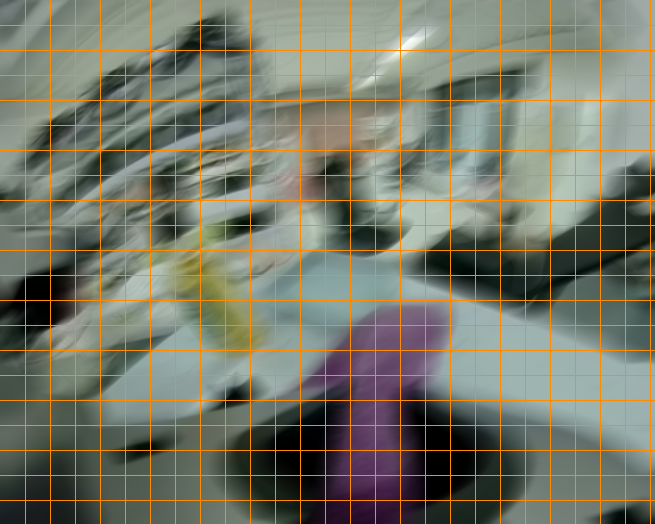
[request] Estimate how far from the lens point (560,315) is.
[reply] approximately 853 mm
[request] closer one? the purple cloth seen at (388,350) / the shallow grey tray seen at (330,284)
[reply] the purple cloth
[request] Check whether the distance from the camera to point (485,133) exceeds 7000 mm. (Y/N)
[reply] N
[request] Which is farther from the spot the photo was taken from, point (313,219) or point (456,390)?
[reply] point (313,219)
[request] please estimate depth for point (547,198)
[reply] approximately 1516 mm
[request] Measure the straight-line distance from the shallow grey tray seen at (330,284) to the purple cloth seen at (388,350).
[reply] approximately 284 mm
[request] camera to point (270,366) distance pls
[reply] approximately 261 mm
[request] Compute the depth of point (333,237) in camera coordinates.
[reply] approximately 1911 mm
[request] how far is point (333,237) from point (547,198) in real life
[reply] approximately 2457 mm
